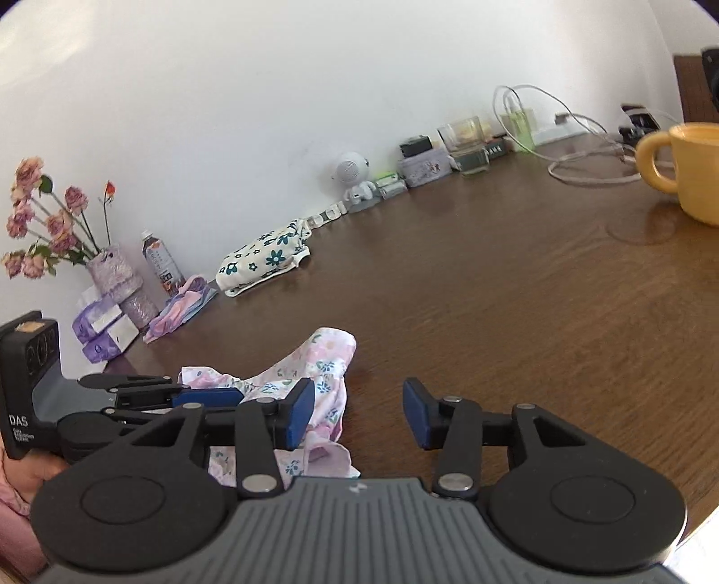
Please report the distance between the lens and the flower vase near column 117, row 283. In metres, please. 0.703 m.
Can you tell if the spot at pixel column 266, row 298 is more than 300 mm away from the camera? Yes.
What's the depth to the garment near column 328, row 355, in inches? 8.5 in.
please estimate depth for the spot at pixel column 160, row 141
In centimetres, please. 66.3 cm.
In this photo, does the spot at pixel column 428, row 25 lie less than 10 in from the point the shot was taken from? No.
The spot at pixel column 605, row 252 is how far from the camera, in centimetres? 21.5 cm.
